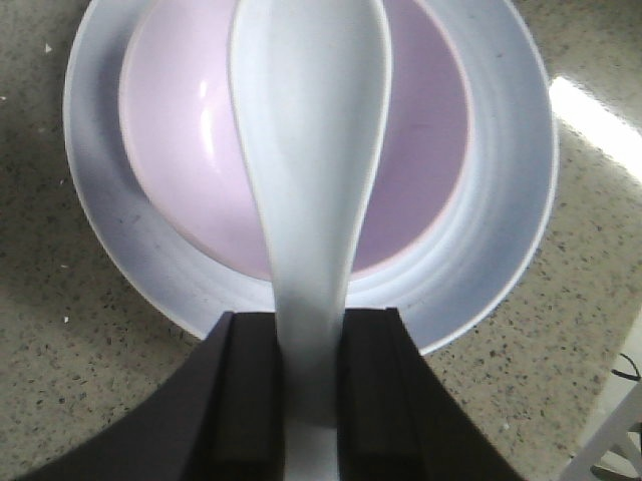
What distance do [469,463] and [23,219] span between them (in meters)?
0.222

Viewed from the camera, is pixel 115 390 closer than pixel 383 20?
No

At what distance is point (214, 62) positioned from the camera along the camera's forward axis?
21.8cm

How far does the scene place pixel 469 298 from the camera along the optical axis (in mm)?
229

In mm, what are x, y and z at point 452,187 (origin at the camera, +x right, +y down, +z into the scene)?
(57, -13, 196)

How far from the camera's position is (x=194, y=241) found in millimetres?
180

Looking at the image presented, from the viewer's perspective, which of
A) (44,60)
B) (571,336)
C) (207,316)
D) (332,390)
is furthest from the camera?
(571,336)

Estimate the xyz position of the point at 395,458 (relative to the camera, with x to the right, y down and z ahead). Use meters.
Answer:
(0.012, 0.033, 0.069)

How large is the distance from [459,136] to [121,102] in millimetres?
133

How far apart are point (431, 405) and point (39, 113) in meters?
0.227

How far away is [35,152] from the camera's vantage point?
0.232m

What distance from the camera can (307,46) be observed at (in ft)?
0.383

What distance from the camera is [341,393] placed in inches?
3.62

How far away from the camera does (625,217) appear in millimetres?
276

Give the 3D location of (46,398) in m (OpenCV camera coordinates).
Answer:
(-0.114, 0.078, 0.218)

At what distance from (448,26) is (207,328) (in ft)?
0.621

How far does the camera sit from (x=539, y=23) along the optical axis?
288 millimetres

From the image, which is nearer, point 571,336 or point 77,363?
point 77,363

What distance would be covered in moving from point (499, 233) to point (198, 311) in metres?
0.145

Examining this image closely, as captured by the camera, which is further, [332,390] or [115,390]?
[115,390]

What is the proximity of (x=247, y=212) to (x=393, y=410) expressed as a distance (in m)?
0.141

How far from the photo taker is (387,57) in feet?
0.371

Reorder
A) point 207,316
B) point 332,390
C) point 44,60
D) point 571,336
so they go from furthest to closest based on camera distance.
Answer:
point 571,336 → point 44,60 → point 207,316 → point 332,390
